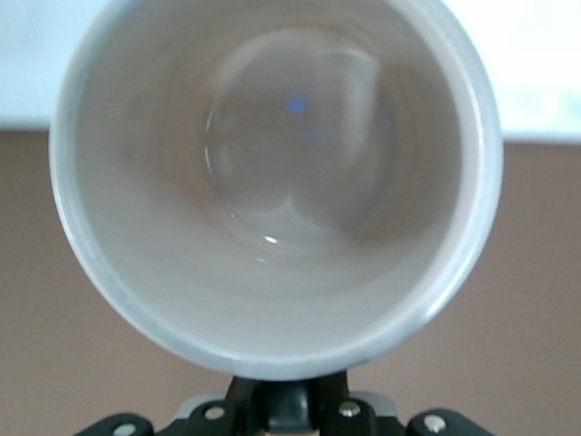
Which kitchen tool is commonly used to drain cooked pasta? A colander
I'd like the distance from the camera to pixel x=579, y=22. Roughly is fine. 25 cm
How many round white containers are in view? There is one round white container.
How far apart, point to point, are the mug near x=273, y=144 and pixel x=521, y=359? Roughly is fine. 19 cm
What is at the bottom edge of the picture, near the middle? A black robot gripper
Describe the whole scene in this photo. A white, round container is seen from above, filling much of the view, with shiny reflections inside it. Behind it is a plain brown surface with a bright, pale area along the top. Black gripper parts with silver screws show at the bottom edge.
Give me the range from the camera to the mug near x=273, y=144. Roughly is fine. 18 cm
